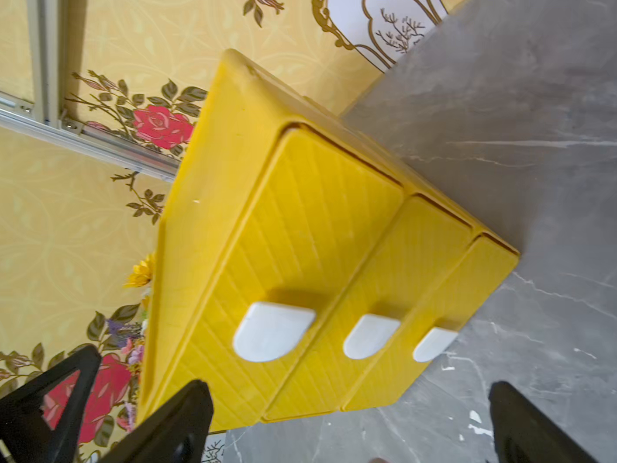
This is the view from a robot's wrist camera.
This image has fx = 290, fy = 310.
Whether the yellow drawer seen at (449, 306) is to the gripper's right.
yes

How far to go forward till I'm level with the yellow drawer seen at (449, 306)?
4.6 inches

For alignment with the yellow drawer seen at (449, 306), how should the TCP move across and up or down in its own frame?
right by 3.2 inches / down by 2.5 inches

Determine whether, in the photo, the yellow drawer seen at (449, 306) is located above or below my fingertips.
above

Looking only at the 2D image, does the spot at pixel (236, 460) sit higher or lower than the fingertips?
lower

